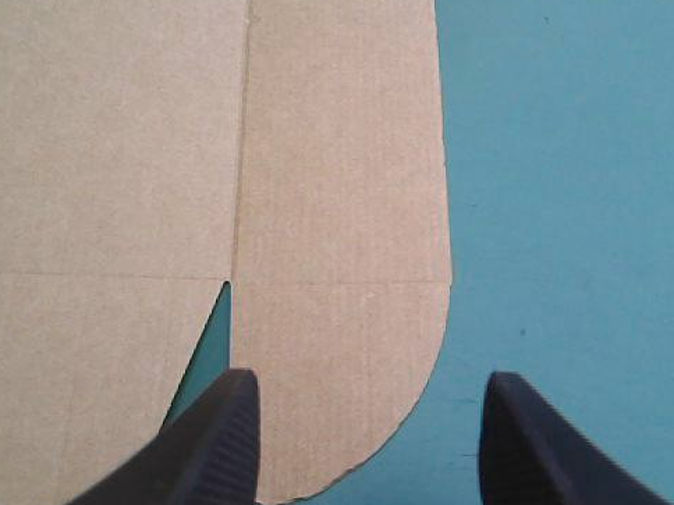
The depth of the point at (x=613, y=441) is 10.8 in.
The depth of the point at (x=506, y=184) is 12.6 in.
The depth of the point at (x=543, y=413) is 4.0 in.
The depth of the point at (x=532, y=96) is 13.3 in.
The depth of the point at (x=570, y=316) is 11.6 in.
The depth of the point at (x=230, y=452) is 4.0 in.
